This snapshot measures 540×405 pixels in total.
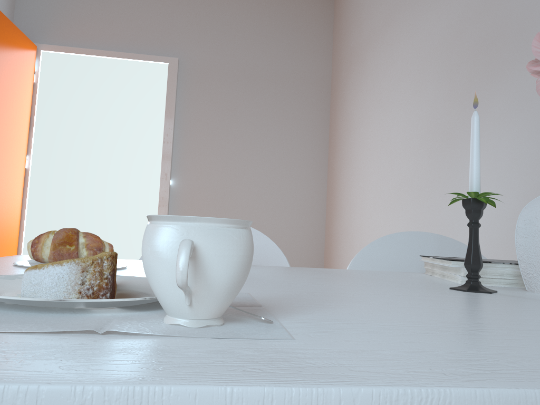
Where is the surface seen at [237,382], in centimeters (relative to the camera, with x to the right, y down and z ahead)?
(-1, 8, 19)

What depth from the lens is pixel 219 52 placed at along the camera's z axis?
335 cm

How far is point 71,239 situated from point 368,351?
1.81 ft

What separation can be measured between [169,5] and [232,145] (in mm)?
1102

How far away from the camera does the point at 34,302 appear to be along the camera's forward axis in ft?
1.05

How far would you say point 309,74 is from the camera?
3429 millimetres

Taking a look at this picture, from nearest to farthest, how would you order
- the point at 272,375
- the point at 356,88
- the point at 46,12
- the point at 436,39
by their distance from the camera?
the point at 272,375 → the point at 436,39 → the point at 356,88 → the point at 46,12

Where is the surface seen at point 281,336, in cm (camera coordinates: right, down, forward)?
(2, 9, 29)

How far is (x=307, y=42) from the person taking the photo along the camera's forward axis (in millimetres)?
3446

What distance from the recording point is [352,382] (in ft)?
0.66

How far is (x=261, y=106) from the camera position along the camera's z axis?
11.0 feet

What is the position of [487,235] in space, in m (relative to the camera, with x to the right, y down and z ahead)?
(0.75, 0.12, 1.52)

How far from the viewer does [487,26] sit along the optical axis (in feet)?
5.22

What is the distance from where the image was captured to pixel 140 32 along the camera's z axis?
10.8 feet

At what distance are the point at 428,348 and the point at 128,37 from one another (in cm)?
337

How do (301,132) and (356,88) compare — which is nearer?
(356,88)

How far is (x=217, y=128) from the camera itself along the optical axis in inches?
130

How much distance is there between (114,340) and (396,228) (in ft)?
6.79

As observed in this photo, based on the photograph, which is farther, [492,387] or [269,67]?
[269,67]

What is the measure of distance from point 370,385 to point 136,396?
0.10 meters

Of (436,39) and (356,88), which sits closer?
(436,39)

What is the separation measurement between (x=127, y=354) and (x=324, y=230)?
3.18m

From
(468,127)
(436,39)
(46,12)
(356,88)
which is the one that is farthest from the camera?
(46,12)
